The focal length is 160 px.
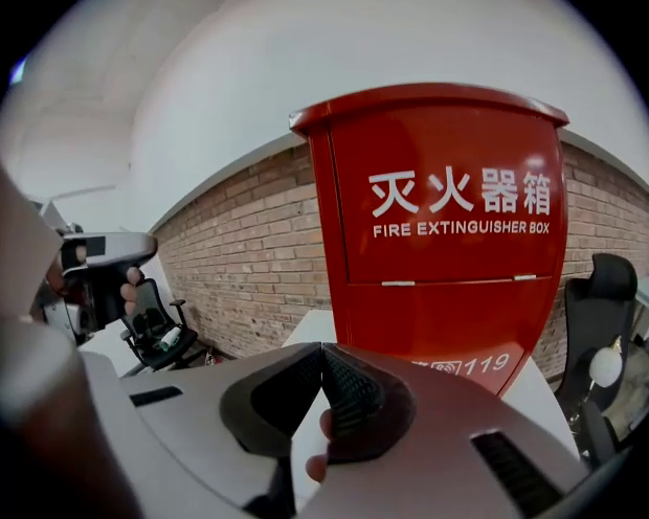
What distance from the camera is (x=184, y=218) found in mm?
937

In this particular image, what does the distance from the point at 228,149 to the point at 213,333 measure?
5.105 ft

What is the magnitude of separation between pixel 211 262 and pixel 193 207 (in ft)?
1.322

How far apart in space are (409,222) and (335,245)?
0.087 metres

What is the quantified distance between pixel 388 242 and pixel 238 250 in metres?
0.844

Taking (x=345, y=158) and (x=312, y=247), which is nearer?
(x=345, y=158)

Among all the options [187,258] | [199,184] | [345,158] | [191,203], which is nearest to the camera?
[345,158]

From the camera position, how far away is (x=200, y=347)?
1420 millimetres

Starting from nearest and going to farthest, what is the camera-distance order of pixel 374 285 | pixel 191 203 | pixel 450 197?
pixel 450 197 → pixel 374 285 → pixel 191 203

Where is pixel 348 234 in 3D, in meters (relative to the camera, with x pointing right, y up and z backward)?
(0.027, 0.028, -0.179)

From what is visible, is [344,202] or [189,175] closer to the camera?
[344,202]

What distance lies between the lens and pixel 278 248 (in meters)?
0.711

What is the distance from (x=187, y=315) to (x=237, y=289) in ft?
4.001

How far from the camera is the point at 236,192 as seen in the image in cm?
70.9

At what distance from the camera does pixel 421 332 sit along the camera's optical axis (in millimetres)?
176

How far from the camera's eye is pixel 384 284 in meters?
0.179

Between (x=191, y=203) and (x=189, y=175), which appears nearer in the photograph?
(x=189, y=175)

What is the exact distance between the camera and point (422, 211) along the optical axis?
0.472 feet

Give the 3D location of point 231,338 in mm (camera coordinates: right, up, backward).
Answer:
(-788, -666, -1139)

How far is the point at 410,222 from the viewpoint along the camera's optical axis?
0.151m

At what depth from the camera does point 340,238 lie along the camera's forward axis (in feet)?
0.602

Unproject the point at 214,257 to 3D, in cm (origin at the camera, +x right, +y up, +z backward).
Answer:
(-71.9, 1.6, -90.8)

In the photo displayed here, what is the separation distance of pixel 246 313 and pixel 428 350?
103.3cm
